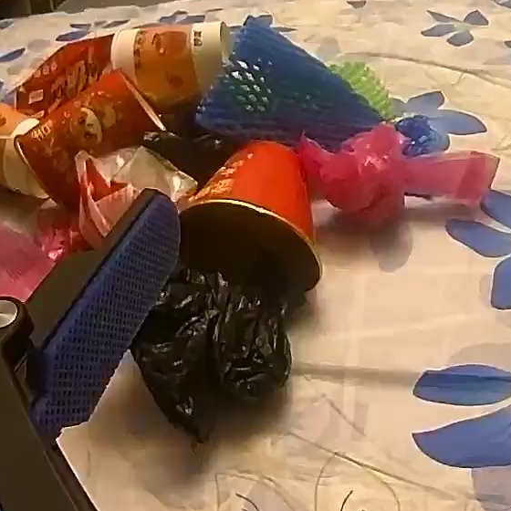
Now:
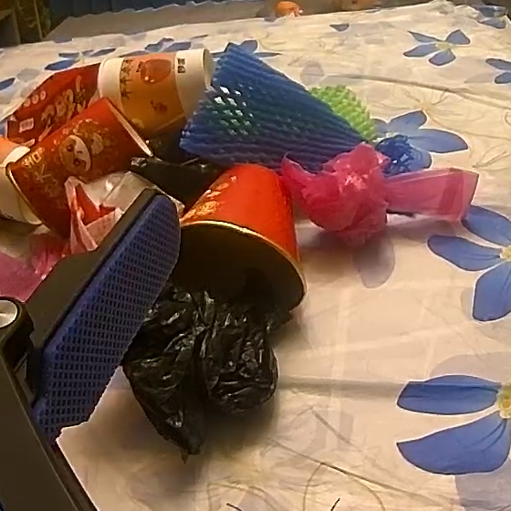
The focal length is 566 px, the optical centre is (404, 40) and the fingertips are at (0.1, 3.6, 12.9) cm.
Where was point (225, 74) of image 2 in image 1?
[244, 48]
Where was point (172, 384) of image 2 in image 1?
[182, 370]
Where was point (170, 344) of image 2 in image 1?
[182, 328]
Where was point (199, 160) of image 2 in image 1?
[214, 135]
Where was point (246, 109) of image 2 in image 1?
[264, 85]
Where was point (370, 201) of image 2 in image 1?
[389, 182]
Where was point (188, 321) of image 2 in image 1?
[201, 305]
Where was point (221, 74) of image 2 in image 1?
[239, 48]
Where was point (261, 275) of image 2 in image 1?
[276, 256]
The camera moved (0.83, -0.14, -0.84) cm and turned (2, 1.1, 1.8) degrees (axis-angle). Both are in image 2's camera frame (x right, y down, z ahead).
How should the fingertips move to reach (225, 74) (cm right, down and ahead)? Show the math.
Same point in image 1: (244, 48)
Lens distortion: small
Without the rotation = (244, 48) rotated by (-2, -1.1, -1.8) degrees = (233, 73)
Shift in x = 233 − 225 = 8 px, too small to triangulate
Depth ≈ 36.2 cm
Right of the camera ≈ -11.8 cm
Down from the camera ≈ 2.3 cm
Offset = (right, down, depth) − fingertips = (-11.8, 2.3, 36.2) − (0.1, 3.6, 12.9) = (-11.9, -1.3, 23.3) cm
Between the fingers? no
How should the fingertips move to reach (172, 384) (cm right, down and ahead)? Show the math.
Same point in image 1: (182, 370)
Lens distortion: too large to triangulate
Depth ≈ 18.1 cm
Right of the camera ≈ -9.3 cm
Down from the camera ≈ 13.7 cm
Offset = (right, down, depth) − fingertips = (-9.3, 13.7, 18.1) − (0.1, 3.6, 12.9) = (-9.4, 10.1, 5.2) cm
Between the fingers? no
